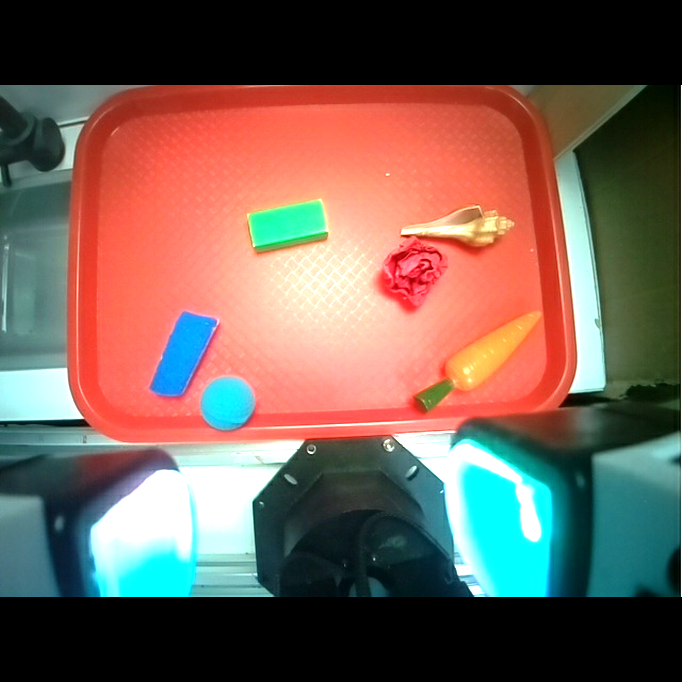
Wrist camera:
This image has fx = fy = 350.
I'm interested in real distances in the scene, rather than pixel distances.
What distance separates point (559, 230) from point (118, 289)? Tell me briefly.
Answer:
37.2 cm or so.
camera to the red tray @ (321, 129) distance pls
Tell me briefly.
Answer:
It's 29.7 cm away.
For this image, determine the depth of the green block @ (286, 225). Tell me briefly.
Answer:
I'd estimate 28.2 cm.
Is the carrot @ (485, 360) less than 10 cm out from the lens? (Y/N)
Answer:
N.
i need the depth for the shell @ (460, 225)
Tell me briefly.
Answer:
The shell @ (460, 225) sits about 28.4 cm away.
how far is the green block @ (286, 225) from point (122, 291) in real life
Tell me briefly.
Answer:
Roughly 14.7 cm.
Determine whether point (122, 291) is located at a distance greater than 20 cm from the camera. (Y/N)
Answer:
Y.
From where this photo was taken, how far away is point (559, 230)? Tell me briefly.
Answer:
28.2 cm from the camera.
